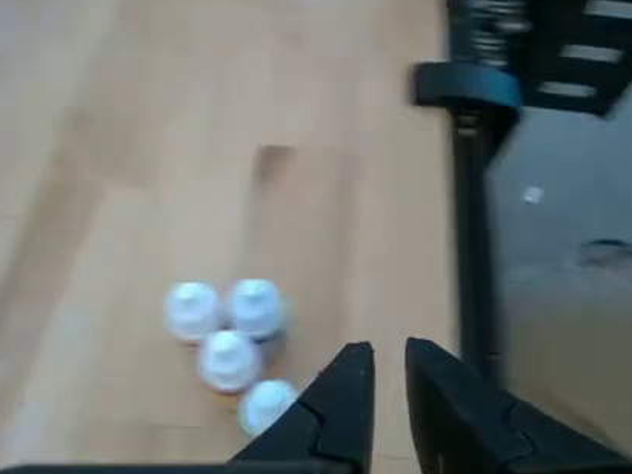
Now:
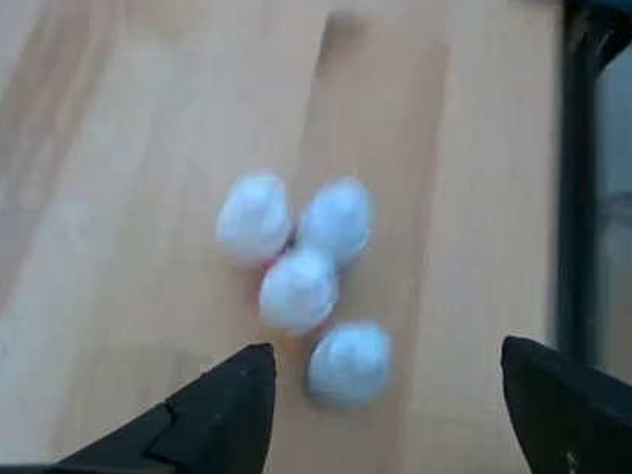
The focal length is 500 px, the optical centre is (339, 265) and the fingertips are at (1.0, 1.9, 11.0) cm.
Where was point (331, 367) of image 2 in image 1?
[249, 417]
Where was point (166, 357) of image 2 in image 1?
[139, 426]
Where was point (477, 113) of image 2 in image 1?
[385, 206]
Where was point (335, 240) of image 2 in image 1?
[247, 319]
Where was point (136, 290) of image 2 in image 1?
[115, 375]
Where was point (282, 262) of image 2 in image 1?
[208, 341]
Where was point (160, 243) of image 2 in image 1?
[134, 338]
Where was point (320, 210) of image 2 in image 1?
[236, 299]
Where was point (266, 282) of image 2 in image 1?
[199, 358]
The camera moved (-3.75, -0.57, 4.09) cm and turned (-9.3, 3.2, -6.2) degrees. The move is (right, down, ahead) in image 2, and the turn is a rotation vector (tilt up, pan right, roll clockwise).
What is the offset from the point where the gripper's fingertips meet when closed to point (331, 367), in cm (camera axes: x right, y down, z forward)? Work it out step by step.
Match in image 1: (249, 417)
Lens distortion: small
Without the rotation = (249, 417) rotated by (9.3, -3.2, 6.2) degrees = (212, 322)
Shift in x = 212 - 331 = -119 px
Pixels from centre = 212 - 339 = -127 px
Depth = (focal length * move right - pixels from centre * move ahead) / shift = (500 * (-3.75) - (-127) * 4.09) / (-119) = (-1875 - (-519.43)) / (-119) = -1355.57 / (-119) = 11.4 cm
Right of the camera = (x - centre x) * depth / focal length = (331 - 339) * 11.4 / 500 = -0.2 cm
Down from the camera = (y - centre y) * depth / focal length = (367 - 265) * 11.4 / 500 = 2.3 cm
Offset = (right, down, depth) - fingertips = (-0.2, 2.3, 11.4) - (1.0, 1.9, 11.0) = (-1.2, 0.4, 0.4) cm
Between the fingers? yes
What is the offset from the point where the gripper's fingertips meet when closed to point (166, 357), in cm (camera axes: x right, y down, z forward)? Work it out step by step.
Match in image 1: (139, 426)
Lens distortion: small
Without the rotation = (139, 426) rotated by (9.3, -3.2, 6.2) degrees = (102, 320)
Shift in x = 102 - 166 = -64 px
Pixels from centre = 102 - 339 = -237 px
Depth = (focal length * move right - pixels from centre * move ahead) / shift = (500 * (-3.75) - (-237) * 4.09) / (-64) = (-1875 - (-969.33)) / (-64) = -905.67 / (-64) = 14.2 cm
Right of the camera = (x - centre x) * depth / focal length = (166 - 339) * 14.2 / 500 = -4.9 cm
Down from the camera = (y - centre y) * depth / focal length = (357 - 265) * 14.2 / 500 = 2.6 cm
Offset = (right, down, depth) - fingertips = (-4.9, 2.6, 14.2) - (1.0, 1.9, 11.0) = (-5.9, 0.7, 3.2) cm
Between the fingers? no
